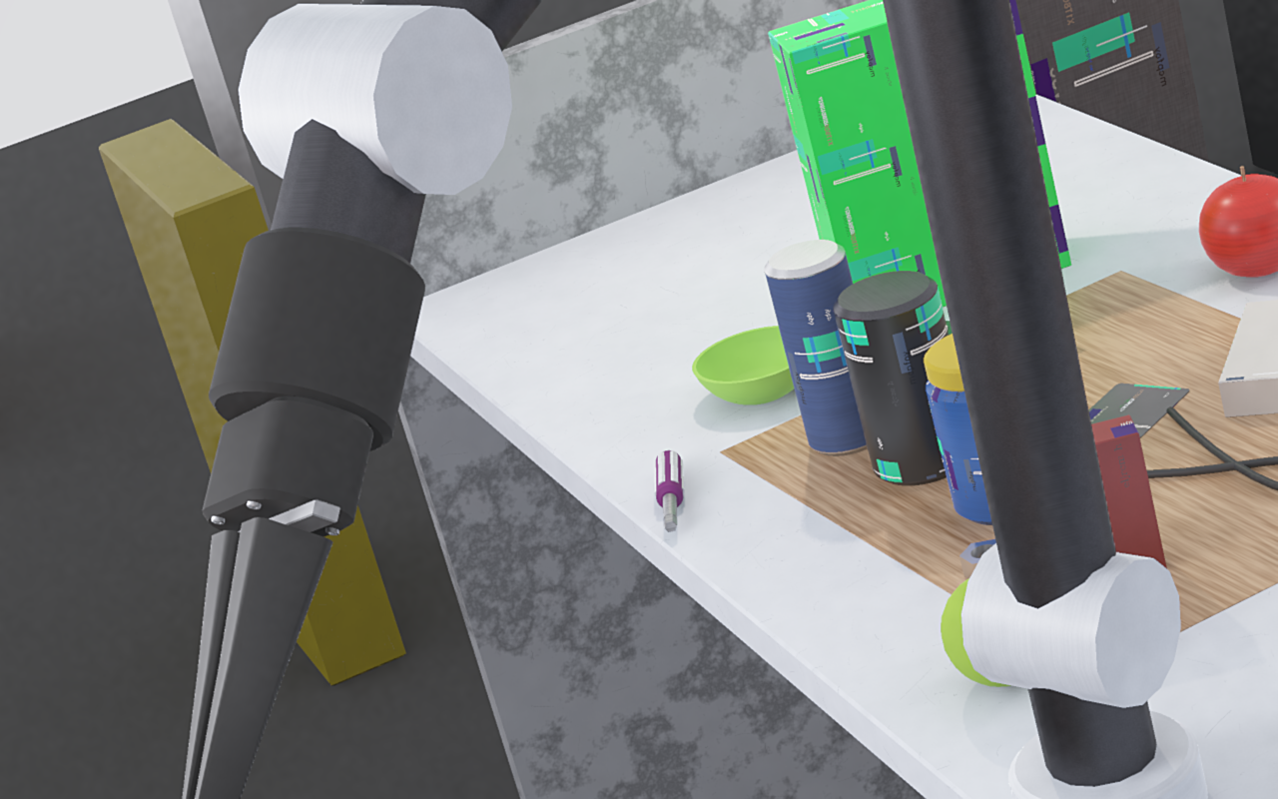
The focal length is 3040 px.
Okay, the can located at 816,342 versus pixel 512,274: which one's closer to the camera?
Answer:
The can located at 816,342 is the nearer one.
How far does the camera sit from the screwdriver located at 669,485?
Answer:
Approximately 1.96 metres.
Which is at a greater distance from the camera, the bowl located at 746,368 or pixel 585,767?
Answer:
pixel 585,767
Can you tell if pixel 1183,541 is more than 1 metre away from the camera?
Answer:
yep
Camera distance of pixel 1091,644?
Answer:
The camera is 1.43 metres from pixel 1091,644.
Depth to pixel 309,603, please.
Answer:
It's roughly 1.11 metres from the lens.
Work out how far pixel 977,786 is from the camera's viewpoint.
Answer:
It's roughly 1.58 metres from the lens.
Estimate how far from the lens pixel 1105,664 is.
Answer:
I'd say 1.43 metres.
